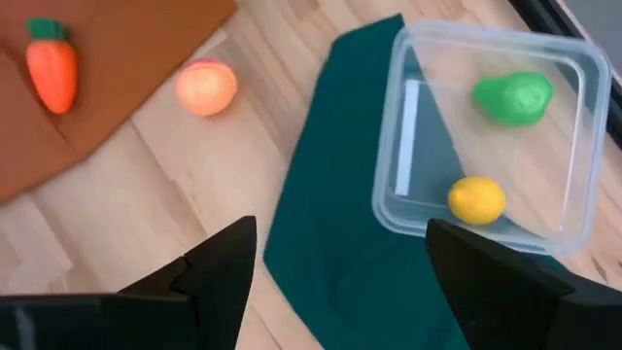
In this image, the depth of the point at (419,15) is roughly 0.320 metres.
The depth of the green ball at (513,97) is 0.267 metres.
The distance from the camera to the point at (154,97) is 0.333 metres.
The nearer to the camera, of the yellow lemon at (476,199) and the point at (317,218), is the yellow lemon at (476,199).
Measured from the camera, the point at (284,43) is 0.327 metres away.
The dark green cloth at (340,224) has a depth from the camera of 0.310 metres.
